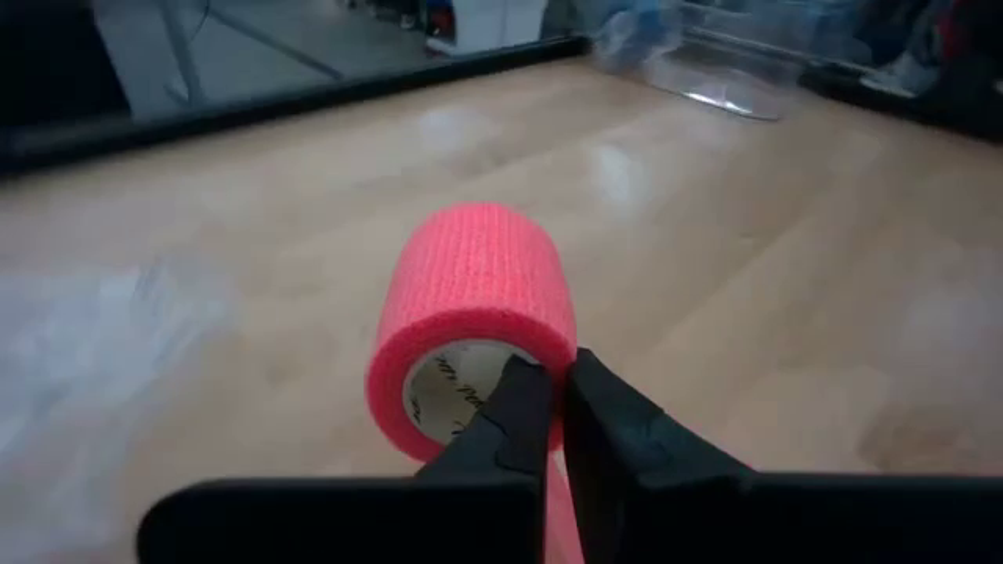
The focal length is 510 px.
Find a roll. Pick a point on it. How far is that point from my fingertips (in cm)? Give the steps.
Where the fingertips would meet: at (552, 375), depth ≈ 11.0 cm
Roll: at (478, 310), depth ≈ 9.3 cm
Forward = object depth − fingertip depth = 9.3 − 11.0 = -1.7 cm
Right of the fingertips ≈ -1.5 cm
Down from the fingertips ≈ -1.5 cm
Straight-line distance = √(forward² + right² + down²) = √((-1.7)² + (-1.5)² + (-1.5)²) = 2.7 cm
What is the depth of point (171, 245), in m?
0.268
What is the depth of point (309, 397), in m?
0.202
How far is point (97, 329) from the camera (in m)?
0.217
